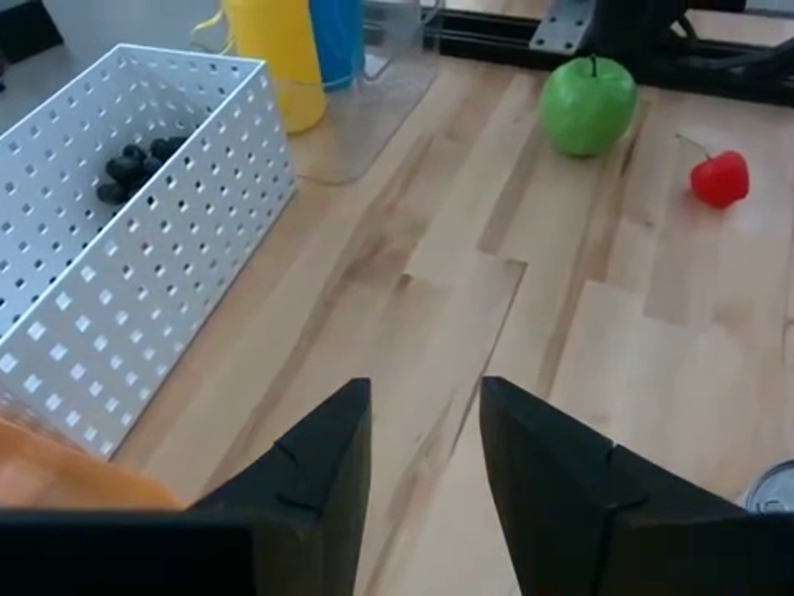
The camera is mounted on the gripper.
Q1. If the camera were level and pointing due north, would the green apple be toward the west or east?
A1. east

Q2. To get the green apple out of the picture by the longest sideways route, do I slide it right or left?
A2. left

